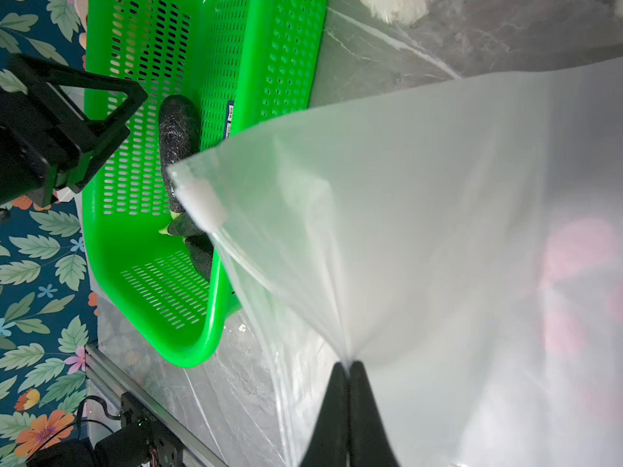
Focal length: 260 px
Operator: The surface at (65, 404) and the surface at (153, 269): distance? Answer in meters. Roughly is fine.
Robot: 0.63
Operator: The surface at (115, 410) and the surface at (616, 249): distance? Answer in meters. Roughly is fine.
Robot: 0.82
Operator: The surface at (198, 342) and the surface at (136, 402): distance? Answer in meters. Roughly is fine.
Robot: 0.44
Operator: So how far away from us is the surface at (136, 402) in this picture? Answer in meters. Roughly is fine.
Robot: 0.54
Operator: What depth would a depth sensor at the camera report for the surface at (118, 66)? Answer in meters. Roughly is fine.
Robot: 0.32
